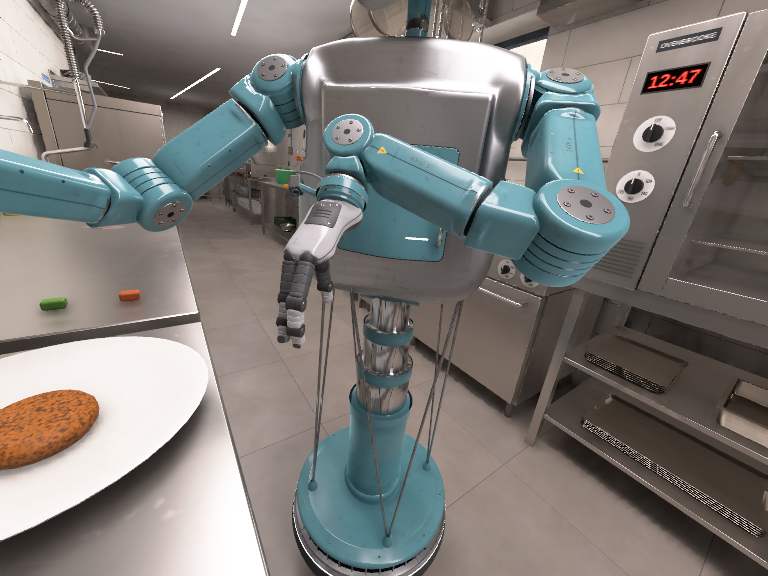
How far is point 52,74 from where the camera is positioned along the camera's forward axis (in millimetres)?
2541

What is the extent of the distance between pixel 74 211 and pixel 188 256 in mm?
3900

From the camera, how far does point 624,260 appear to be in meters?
1.002

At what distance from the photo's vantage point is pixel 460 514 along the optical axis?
111.2 cm

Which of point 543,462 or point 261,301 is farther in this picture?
point 261,301

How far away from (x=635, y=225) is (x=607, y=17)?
4.566 ft

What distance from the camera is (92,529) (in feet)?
0.720

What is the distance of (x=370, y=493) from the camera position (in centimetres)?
84.4

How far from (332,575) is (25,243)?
3.914 ft

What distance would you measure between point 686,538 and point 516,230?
5.202ft

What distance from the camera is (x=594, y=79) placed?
164.6cm

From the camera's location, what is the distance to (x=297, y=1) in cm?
262.0

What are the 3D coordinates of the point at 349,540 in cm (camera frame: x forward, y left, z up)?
(76.4, 8.7, -63.9)

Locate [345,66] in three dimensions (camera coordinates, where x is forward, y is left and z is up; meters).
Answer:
(0.502, 0.064, 0.368)

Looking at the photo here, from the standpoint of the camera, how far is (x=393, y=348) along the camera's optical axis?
2.318 ft

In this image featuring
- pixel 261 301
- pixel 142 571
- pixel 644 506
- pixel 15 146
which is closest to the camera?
pixel 142 571

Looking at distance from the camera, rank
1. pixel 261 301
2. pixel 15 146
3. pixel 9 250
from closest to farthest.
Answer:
pixel 9 250 → pixel 15 146 → pixel 261 301

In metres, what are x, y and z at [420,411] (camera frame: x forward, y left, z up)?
(1.587, -0.192, -0.650)

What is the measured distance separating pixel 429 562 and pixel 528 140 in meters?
1.032

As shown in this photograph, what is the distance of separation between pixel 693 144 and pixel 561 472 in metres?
1.300

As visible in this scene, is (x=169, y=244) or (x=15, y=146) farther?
(x=15, y=146)

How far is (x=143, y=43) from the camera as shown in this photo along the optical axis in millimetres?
3978

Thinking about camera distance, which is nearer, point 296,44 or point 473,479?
point 473,479
